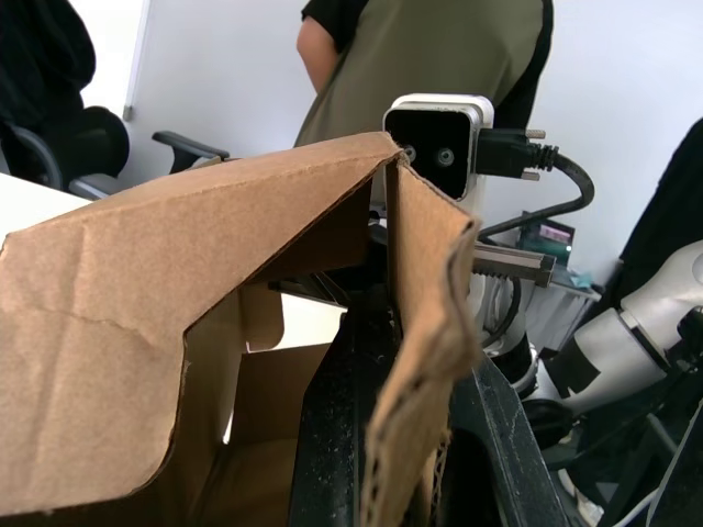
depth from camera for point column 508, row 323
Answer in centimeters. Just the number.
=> 28.3
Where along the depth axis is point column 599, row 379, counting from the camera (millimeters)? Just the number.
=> 335
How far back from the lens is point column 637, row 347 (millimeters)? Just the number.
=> 319
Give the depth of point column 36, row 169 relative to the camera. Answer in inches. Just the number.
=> 36.1
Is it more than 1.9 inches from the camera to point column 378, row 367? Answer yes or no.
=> Yes
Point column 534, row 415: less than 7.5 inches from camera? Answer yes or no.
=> No
